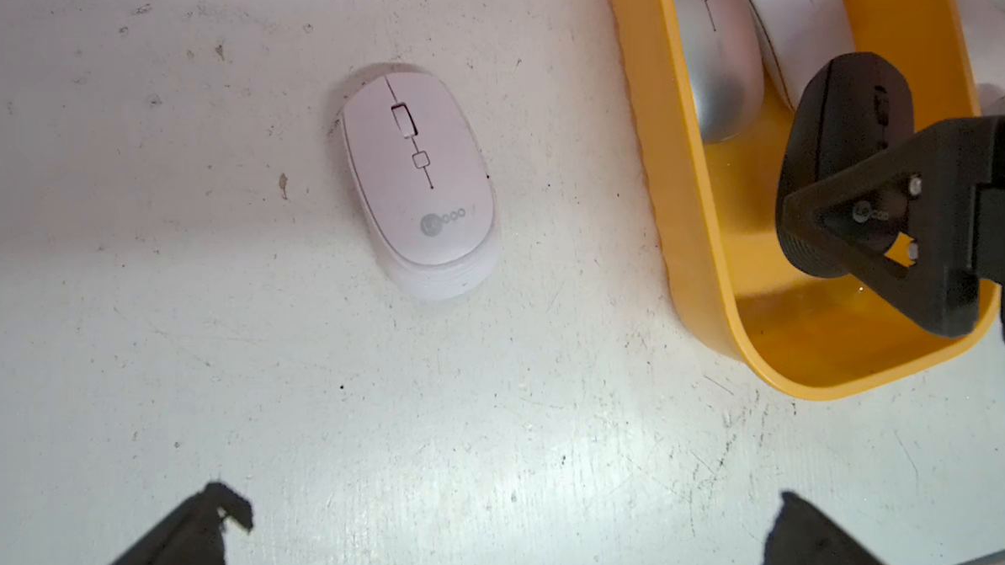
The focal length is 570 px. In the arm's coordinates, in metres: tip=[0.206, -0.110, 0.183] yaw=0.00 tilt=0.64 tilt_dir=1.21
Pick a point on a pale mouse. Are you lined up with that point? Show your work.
Pale mouse: pixel (422, 178)
Where the gripper would land if lowered straight down: (396, 376)
Gap right in the image ≈ 0.007 m
Gap up in the image ≈ 0.082 m
Image right, in the arm's axes = (cos(yaw), sin(yaw)) = (cos(0.00), sin(0.00)) = (1.000, 0.000)
Image up, in the arm's axes = (-sin(yaw), cos(yaw)) = (0.000, 1.000)
Move = gap right × image right + gap up × image up = 0.007 × (1.000, 0.000) + 0.082 × (0.000, 1.000) = (0.007, 0.082) m
New position = tip + move = (0.206, -0.110) + (0.007, 0.082) = (0.213, -0.028) m
Length of the move = √(0.007² + 0.082²) = 0.082 m
Lined up (within 0.02 m)? 0.082 ≥ 0.02, so no
